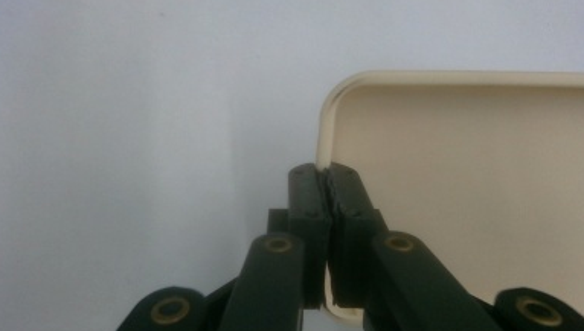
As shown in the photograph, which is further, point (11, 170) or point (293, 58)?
point (293, 58)

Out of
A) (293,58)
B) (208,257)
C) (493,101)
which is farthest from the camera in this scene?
(293,58)

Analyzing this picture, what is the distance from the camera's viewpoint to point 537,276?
124 millimetres

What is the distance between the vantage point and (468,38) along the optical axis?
224 mm

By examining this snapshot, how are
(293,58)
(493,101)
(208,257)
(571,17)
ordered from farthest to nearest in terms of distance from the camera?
(571,17)
(293,58)
(208,257)
(493,101)

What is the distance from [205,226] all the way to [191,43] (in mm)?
94

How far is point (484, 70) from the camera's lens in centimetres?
22.0

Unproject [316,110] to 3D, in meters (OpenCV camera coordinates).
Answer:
(0.013, -0.030, 0.180)

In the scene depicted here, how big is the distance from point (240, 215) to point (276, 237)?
0.281 ft

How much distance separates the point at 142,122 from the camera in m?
0.155

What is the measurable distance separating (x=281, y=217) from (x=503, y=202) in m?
0.090

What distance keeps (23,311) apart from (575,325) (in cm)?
16.9

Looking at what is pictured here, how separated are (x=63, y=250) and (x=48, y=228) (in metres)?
0.011

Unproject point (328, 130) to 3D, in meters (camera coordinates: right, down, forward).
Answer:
(0.011, -0.011, 0.103)

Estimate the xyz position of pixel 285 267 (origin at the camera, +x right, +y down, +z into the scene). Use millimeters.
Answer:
(-1, 20, 63)

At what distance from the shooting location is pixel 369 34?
203mm

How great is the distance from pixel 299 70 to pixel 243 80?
3.2 cm

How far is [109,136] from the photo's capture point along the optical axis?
15.0 centimetres

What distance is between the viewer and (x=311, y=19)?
0.195 metres

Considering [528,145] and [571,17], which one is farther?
[571,17]

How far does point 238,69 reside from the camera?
175 mm

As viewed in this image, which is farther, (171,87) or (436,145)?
(171,87)

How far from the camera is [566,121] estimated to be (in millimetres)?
118
